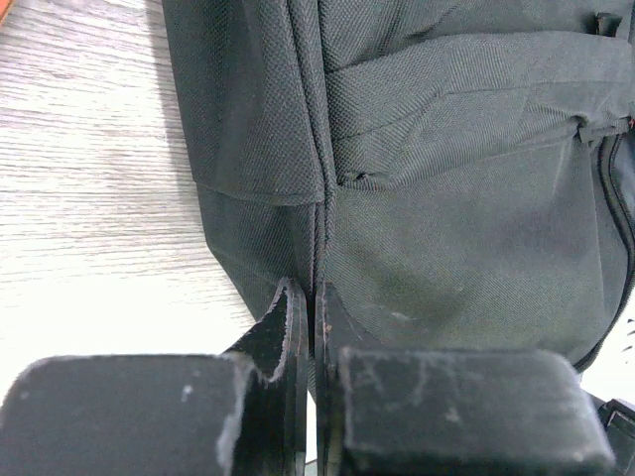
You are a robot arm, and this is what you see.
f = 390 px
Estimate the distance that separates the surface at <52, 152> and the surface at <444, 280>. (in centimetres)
19.2
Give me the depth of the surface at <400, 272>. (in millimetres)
192
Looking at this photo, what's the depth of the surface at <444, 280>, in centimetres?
20.9
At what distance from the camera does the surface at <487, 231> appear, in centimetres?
22.3
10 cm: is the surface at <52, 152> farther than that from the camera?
Yes.
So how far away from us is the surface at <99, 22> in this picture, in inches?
6.1
